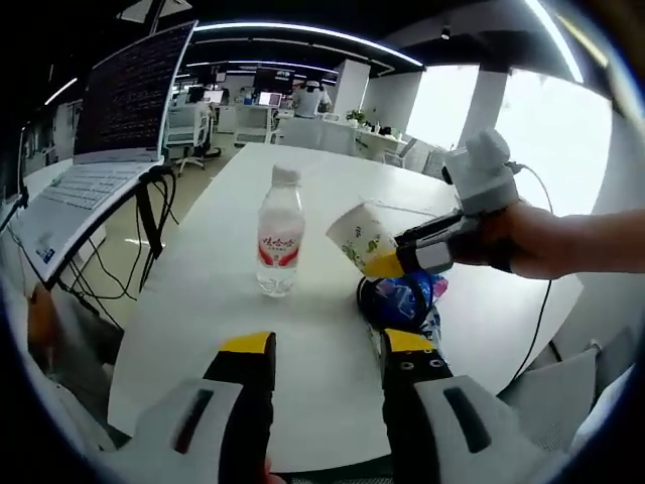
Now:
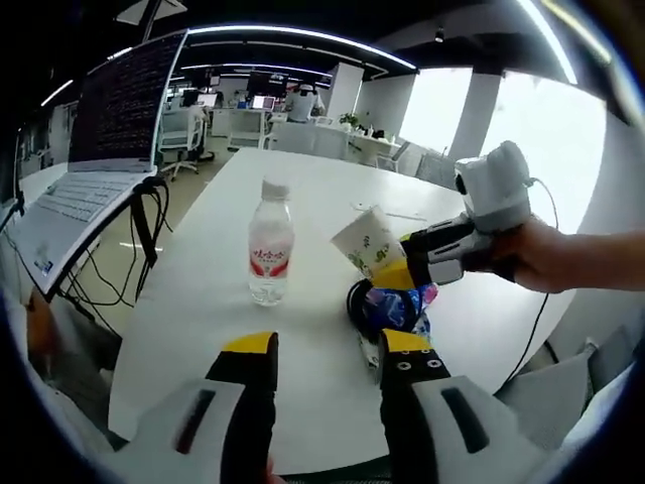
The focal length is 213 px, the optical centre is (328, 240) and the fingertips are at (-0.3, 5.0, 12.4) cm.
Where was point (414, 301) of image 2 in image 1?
[425, 294]
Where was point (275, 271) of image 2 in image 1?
[284, 260]
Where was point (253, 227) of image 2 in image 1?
[263, 213]
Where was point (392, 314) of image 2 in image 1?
[402, 306]
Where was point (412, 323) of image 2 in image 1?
[423, 316]
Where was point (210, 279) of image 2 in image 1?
[215, 272]
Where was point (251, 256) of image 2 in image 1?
[260, 244]
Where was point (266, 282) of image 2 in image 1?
[275, 272]
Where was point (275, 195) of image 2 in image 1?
[286, 180]
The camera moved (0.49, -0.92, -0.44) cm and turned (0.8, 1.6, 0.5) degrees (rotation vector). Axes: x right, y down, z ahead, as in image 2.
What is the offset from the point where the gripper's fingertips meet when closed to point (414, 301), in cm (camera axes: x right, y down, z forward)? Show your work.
Match in image 1: (425, 294)
Lens distortion: small
Without the rotation = (425, 294) rotated by (-0.8, -1.6, -0.5) degrees = (419, 296)
Shift in x = 419 - 414 = 5 px, too small to triangulate
Depth by eye ≈ 29.6 cm
Right of the camera ≈ 13.1 cm
Down from the camera ≈ 9.4 cm
Offset = (right, down, depth) - fingertips = (13.1, 9.4, 29.6) - (-0.3, 5.0, 12.4) = (13.4, 4.4, 17.2) cm
Is that point where the fingertips would close? no
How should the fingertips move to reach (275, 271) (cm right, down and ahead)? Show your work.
Match in image 1: (284, 260)
Lens distortion: small
Without the rotation = (284, 260) rotated by (-0.8, -1.6, -0.5) degrees = (278, 264)
Shift in y = 264 - 271 = -7 px, too small to triangulate
Depth by eye ≈ 24.4 cm
Right of the camera ≈ -6.3 cm
Down from the camera ≈ 3.7 cm
Offset = (right, down, depth) - fingertips = (-6.3, 3.7, 24.4) - (-0.3, 5.0, 12.4) = (-6.0, -1.3, 12.0) cm
Is that point where the fingertips would close? no
